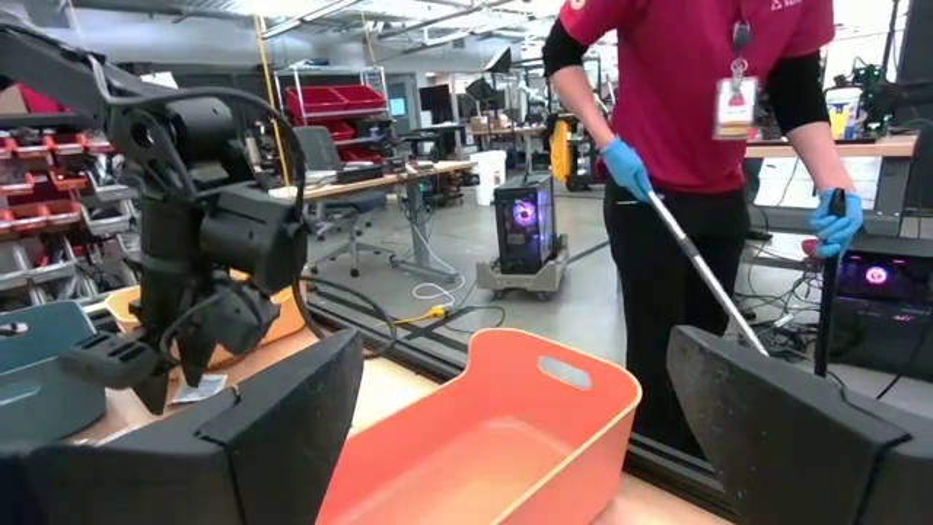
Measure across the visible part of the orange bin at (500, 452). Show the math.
Real size ≈ 16.3 cm
Opposite edges: (372, 427), (630, 427)
Apparent size = 630 - 372 = 258 px
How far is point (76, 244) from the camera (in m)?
1.772
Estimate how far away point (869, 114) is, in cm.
195.5
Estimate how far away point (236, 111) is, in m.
0.391
